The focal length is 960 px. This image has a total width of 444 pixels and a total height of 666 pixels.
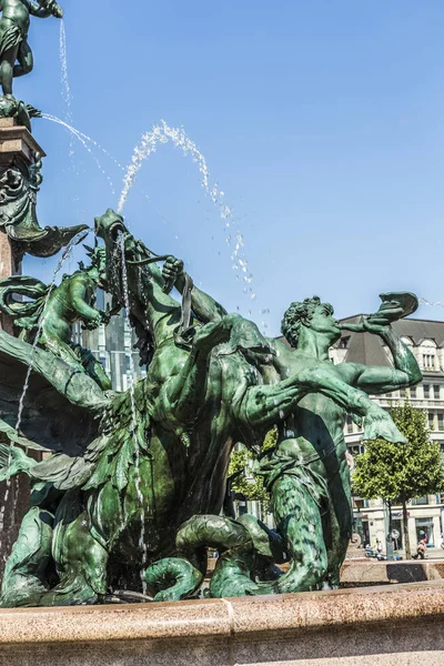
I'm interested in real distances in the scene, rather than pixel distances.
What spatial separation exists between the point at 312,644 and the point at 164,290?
333 centimetres

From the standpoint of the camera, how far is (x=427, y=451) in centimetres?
4462

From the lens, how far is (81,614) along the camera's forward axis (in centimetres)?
468

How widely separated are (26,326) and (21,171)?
2135 mm

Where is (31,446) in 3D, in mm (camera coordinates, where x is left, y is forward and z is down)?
(1535, 7715, 917)

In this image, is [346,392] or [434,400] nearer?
[346,392]

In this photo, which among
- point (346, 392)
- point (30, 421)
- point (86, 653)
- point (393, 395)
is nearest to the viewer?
point (86, 653)

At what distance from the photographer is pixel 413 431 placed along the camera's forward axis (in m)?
45.0

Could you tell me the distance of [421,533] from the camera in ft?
214

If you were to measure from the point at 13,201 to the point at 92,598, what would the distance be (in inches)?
181

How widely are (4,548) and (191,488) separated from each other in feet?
7.69

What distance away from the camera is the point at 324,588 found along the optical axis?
22.1ft

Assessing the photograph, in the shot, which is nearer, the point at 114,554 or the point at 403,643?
the point at 403,643

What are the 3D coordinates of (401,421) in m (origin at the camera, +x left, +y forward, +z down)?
(-8.48, 45.25, 4.17)

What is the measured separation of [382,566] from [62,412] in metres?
3.20

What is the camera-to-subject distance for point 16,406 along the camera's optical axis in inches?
316

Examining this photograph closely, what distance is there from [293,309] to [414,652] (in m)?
3.25

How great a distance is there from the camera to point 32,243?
964 cm

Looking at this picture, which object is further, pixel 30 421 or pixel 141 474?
pixel 30 421

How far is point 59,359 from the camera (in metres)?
7.86

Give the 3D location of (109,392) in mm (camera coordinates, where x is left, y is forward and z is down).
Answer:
(930, 7898, 490)

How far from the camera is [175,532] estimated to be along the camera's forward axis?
6.82m

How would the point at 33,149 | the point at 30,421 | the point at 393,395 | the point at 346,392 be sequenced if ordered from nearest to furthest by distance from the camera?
the point at 346,392
the point at 30,421
the point at 33,149
the point at 393,395
